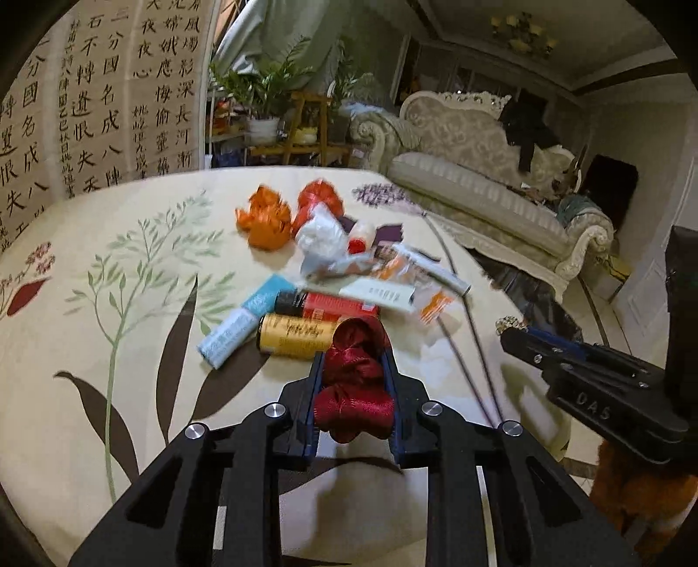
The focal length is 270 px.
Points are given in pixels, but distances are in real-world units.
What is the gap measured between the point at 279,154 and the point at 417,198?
2.890 ft

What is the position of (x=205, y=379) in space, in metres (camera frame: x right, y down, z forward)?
(-0.089, 0.052, 0.138)

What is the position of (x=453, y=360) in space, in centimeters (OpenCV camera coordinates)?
(7.4, 4.9, 18.4)

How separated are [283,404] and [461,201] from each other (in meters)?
1.616

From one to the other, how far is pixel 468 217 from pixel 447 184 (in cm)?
24.9

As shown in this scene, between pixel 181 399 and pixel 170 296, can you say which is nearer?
pixel 181 399

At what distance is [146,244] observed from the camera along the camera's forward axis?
21.9 cm

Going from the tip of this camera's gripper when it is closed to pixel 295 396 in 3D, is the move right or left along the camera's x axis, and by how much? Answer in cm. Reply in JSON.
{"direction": "left", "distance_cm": 1.9}

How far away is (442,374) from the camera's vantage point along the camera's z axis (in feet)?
0.567

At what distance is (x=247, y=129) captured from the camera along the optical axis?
3.388ft

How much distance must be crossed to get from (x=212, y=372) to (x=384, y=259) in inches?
7.16

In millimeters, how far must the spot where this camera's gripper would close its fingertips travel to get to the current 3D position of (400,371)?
54

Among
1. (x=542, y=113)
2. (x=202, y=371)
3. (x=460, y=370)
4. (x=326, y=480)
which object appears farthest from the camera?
(x=542, y=113)

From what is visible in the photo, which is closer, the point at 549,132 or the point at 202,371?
the point at 202,371

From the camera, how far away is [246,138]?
41.29 inches

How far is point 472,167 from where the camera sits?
1779 millimetres

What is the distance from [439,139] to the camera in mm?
1807

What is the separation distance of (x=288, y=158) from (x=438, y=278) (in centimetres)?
117.1

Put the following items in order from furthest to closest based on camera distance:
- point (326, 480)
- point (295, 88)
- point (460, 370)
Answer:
point (295, 88) → point (460, 370) → point (326, 480)

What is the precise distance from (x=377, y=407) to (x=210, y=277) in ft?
0.605

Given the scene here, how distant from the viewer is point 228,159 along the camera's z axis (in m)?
1.232

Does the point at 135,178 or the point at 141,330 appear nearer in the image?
the point at 141,330

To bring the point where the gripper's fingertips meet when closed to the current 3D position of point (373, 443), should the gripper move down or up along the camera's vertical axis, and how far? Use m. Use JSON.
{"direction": "down", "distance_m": 0.047}

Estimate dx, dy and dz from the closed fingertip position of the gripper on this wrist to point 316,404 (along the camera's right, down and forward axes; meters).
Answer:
(-0.012, 0.002, -0.048)

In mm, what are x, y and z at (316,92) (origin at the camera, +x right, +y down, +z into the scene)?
(-231, -1309, 1378)

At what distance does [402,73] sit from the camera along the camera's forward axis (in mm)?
3617

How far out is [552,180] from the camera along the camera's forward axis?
1533mm
